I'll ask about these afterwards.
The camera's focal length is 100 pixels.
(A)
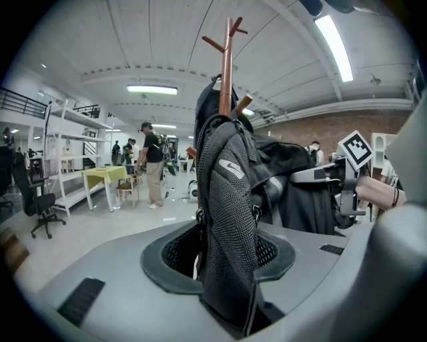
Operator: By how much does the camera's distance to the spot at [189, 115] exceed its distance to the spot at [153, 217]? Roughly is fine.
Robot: approx. 239 cm
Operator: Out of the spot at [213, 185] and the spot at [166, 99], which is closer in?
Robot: the spot at [213, 185]
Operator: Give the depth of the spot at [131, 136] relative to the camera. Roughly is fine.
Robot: approx. 404 cm
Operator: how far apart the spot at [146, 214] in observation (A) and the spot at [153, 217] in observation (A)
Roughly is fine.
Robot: approx. 20 cm
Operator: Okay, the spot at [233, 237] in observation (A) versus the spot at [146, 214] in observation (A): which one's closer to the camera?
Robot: the spot at [233, 237] in observation (A)
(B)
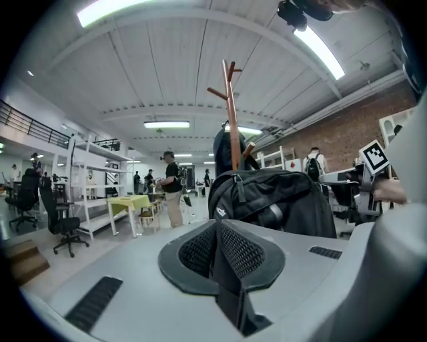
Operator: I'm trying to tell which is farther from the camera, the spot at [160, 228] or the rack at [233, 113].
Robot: the spot at [160, 228]
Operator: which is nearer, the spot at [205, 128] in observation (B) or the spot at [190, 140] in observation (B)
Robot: the spot at [205, 128] in observation (B)
